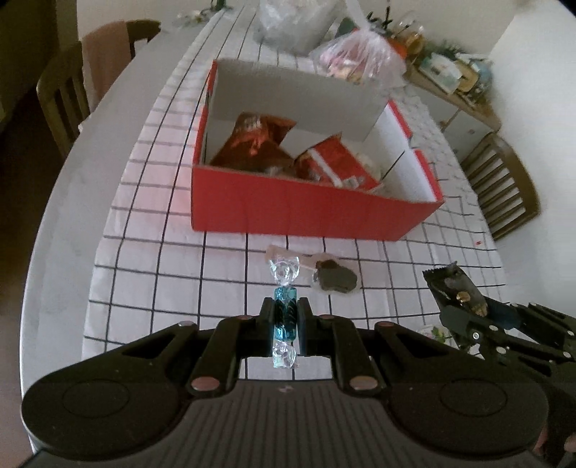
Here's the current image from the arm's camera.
Judging from the image, how far is the checked tablecloth at (x=151, y=274) from the blue twist-wrapped candy at (x=285, y=313), in inches?
About 7 in, straight-line.
What distance separates the checked tablecloth at (x=151, y=274) from the camera, in inches?
The checked tablecloth at (x=151, y=274) sits about 10 in away.
Check which of the blue twist-wrapped candy at (x=285, y=313) and point (x=279, y=31) is farther from the camera.
Point (x=279, y=31), it's more distant.
From where this photo was taken, how far away is point (x=492, y=153), in inches?
Roughly 35 in.
